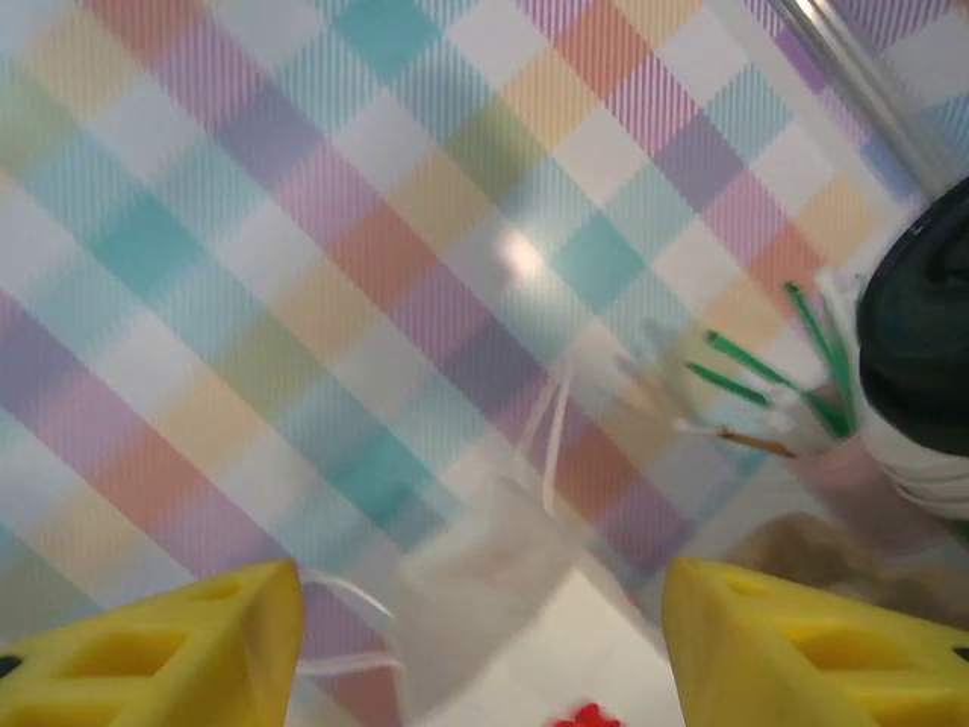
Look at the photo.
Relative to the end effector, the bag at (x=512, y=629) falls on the right.
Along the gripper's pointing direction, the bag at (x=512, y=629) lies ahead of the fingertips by 0.126 m.
